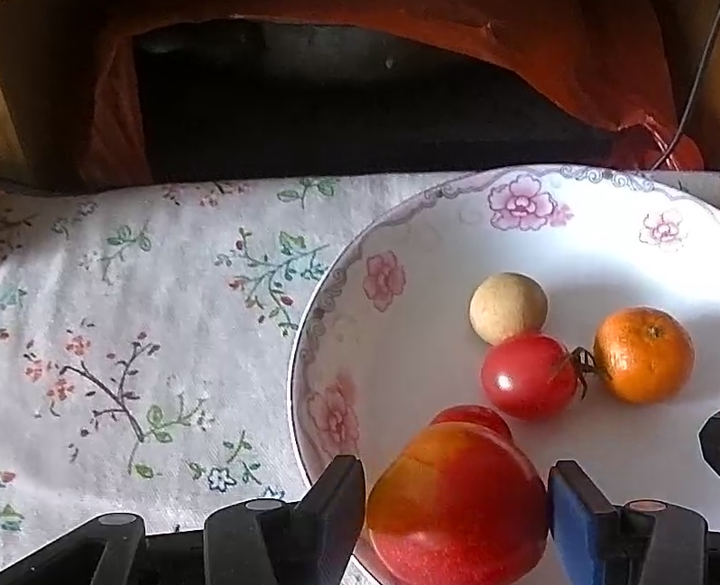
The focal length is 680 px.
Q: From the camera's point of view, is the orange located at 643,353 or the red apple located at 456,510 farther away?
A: the orange
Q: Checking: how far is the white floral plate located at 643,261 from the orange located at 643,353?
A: 5.7 centimeters
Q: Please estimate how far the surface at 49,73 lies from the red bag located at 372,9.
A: 16.3 centimeters
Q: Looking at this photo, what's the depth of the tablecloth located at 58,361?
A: 24.5 centimeters
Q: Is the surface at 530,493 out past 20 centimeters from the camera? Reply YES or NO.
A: NO
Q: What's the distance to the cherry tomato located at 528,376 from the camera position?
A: 20.0 centimeters
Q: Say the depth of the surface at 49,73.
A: 30.1 centimeters
